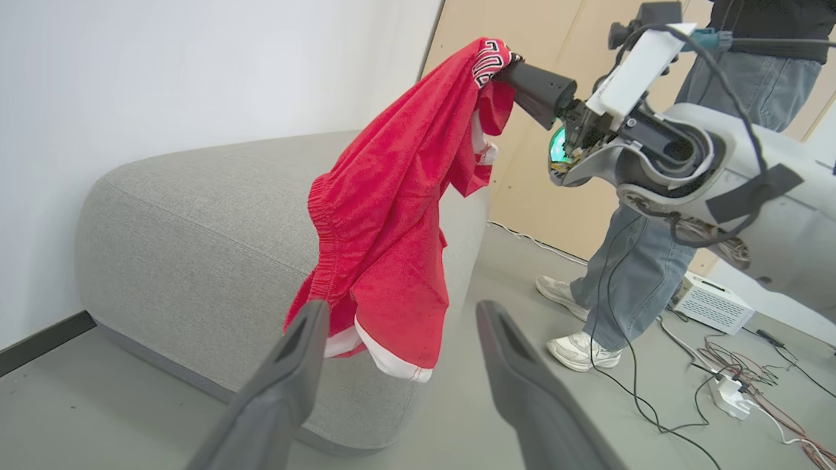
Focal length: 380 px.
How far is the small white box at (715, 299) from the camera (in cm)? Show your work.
Physical span ≈ 19.4 cm
Edge pixels: (705, 323), (721, 285)
Span in pixels = sqrt((721 - 705)^2 + (323 - 285)^2) = 41 px
Distance = focal length * physical span / span in pixels = 380 * 19.4 / 41 = 179.8 cm
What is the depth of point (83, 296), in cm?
54.2
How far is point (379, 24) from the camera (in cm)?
112.8
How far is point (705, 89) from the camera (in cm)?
79.9
